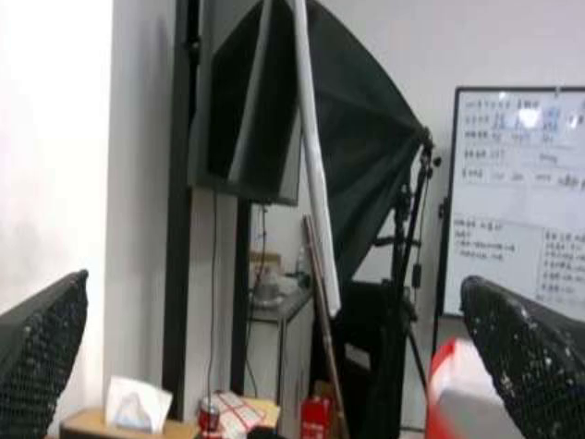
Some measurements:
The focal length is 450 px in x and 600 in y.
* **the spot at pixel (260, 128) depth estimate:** 1.04 metres.
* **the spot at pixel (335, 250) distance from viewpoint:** 1.27 metres.
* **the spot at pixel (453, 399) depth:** 0.32 metres.
